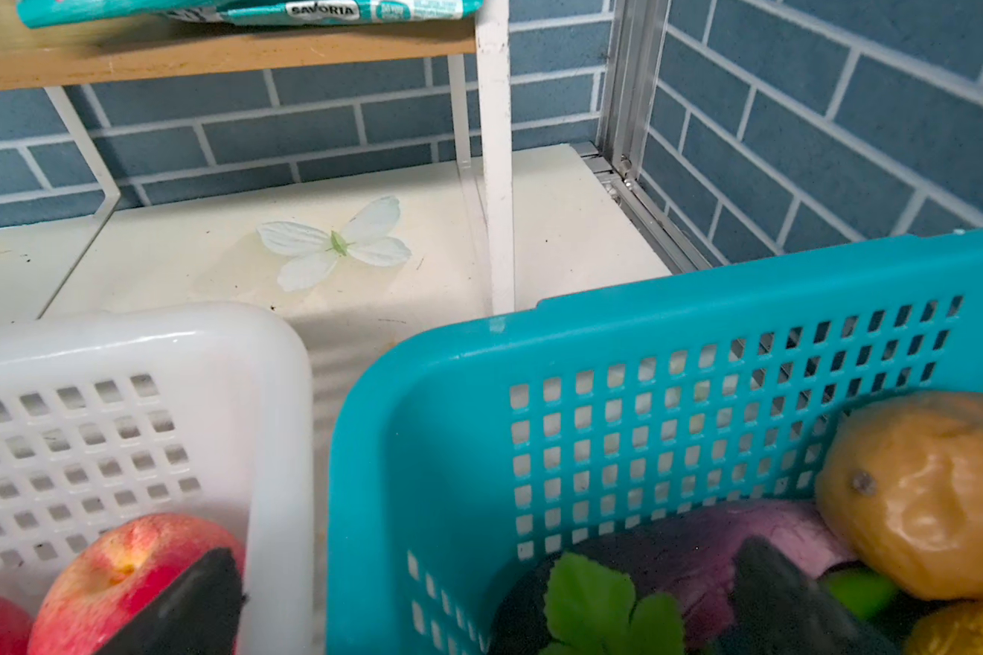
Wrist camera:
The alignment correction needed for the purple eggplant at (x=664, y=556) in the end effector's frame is 2.7 inches to the right and 2.9 inches down.
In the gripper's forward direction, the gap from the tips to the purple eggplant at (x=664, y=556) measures 2.2 inches.
